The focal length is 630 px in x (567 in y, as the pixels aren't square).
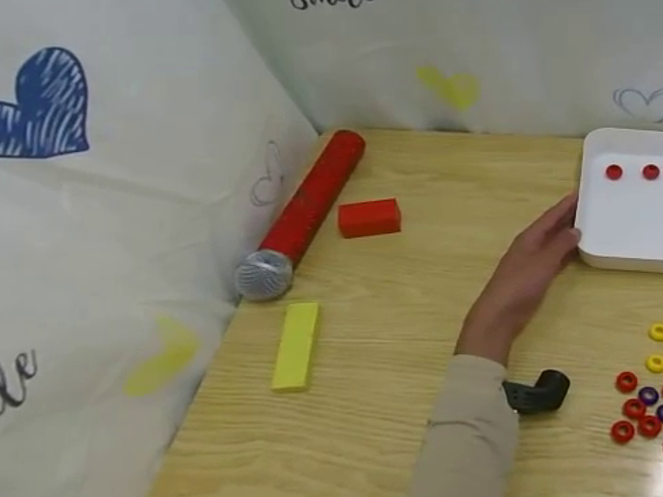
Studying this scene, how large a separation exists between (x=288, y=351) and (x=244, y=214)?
0.488 ft

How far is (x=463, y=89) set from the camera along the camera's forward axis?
2.238ft

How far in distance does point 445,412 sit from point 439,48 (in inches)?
15.31

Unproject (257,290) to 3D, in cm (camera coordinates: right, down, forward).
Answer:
(-6.6, 4.2, 67.3)

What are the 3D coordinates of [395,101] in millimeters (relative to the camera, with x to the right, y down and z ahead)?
(67, -188, 740)

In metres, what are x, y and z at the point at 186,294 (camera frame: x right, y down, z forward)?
(-0.114, 0.041, 0.612)

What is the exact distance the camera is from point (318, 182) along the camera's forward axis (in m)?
0.718

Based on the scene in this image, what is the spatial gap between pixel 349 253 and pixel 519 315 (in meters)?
0.216

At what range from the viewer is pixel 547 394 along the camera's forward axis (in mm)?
527

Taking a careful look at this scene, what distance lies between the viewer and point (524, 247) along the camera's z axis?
56.2 centimetres

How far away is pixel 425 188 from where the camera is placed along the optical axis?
2.381 feet

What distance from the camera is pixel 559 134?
0.704 m

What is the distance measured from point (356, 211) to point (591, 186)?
25.6 cm

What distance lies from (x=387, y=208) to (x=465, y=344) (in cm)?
21.4

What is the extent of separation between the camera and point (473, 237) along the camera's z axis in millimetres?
665

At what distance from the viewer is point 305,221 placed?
71.8 cm

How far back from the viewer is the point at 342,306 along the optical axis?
66.3 cm
